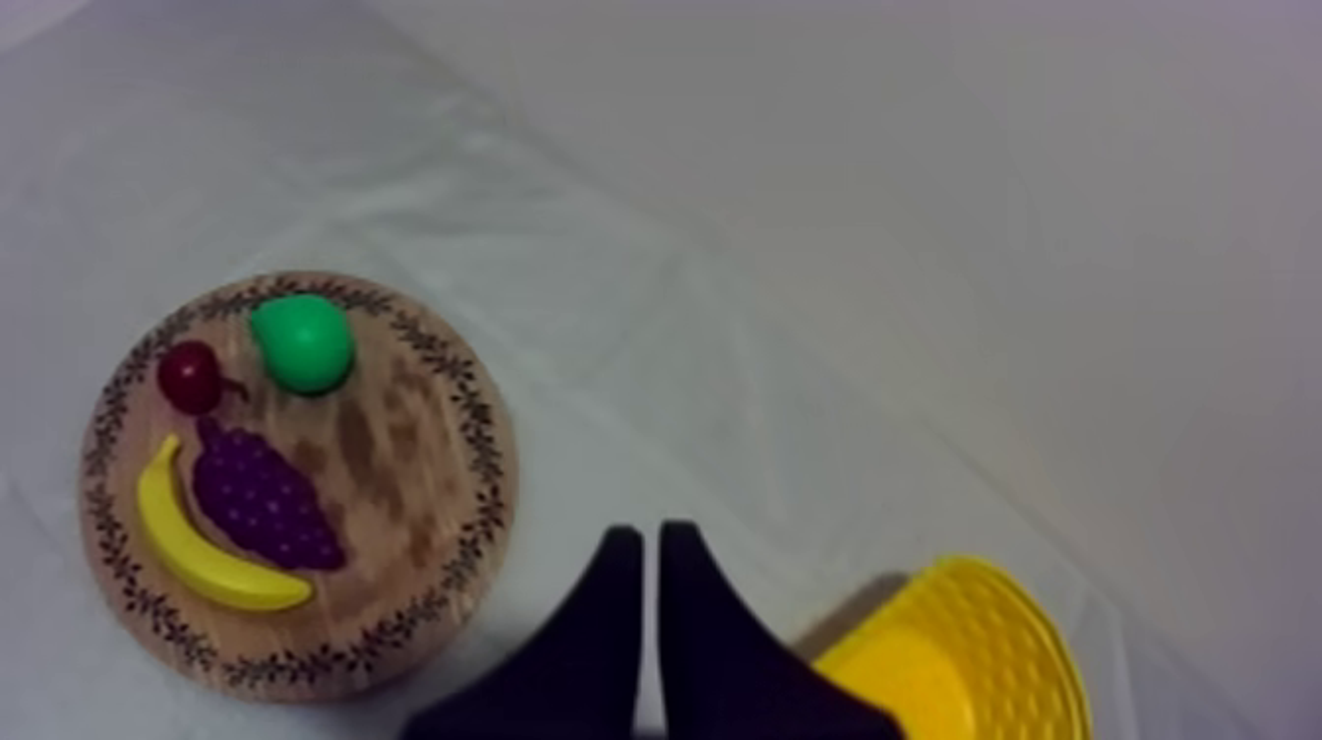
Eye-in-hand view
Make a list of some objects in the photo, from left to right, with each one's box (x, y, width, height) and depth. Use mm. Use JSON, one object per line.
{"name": "round wooden board", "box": [81, 274, 436, 427], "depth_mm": 473}
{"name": "yellow toy banana", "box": [138, 433, 175, 179], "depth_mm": 372}
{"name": "red toy cherry", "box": [157, 340, 89, 75], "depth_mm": 422}
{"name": "purple toy grapes", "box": [193, 417, 153, 154], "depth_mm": 389}
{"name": "green toy fruit", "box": [252, 295, 102, 101], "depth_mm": 445}
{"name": "yellow plastic basket", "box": [814, 557, 276, 183], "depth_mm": 496}

